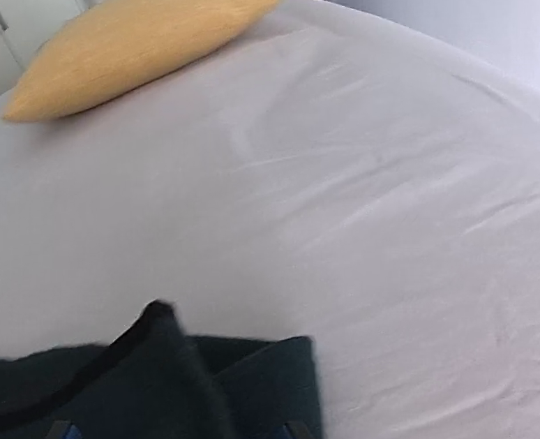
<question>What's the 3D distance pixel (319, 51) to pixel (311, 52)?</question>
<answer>0.4 inches.</answer>
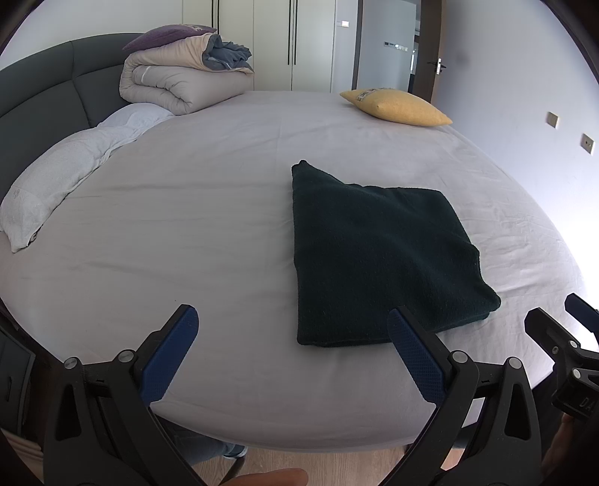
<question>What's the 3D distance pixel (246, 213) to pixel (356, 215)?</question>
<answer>6.6 inches.</answer>
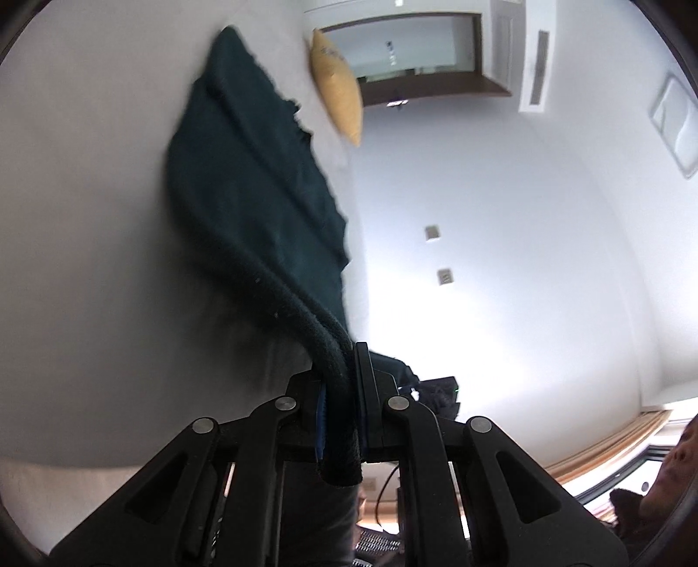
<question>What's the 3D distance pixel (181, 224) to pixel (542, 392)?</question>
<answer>77.3 inches.</answer>
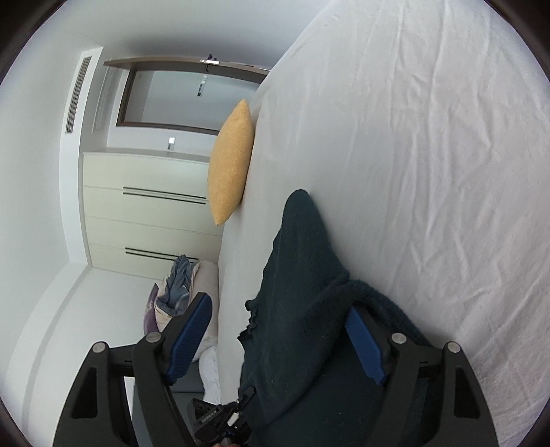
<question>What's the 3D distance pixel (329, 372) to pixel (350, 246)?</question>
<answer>3.5 inches.</answer>
